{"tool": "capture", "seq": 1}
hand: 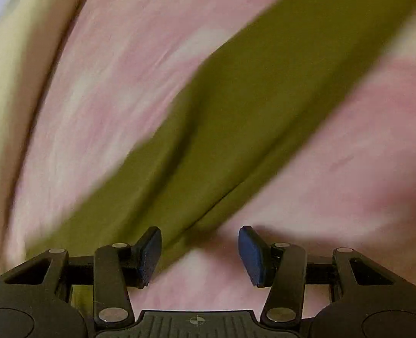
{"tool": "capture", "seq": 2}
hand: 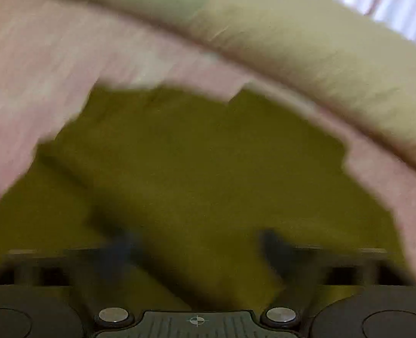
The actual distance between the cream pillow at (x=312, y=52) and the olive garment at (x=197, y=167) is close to 32 cm.
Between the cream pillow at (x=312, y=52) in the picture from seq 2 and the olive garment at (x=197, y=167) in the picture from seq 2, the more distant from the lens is the cream pillow.
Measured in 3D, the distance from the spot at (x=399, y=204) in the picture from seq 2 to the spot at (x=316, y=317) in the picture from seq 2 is 43 cm.
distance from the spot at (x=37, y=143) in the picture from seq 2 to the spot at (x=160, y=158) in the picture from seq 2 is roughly 14 cm
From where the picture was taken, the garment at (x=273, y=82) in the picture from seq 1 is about 17 cm away.
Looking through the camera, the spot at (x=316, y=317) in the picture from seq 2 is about 6 cm away.
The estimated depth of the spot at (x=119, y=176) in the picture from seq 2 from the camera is 28 cm.
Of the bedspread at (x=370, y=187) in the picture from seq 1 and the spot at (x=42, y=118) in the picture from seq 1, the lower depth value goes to the bedspread at (x=370, y=187) in the picture from seq 1.
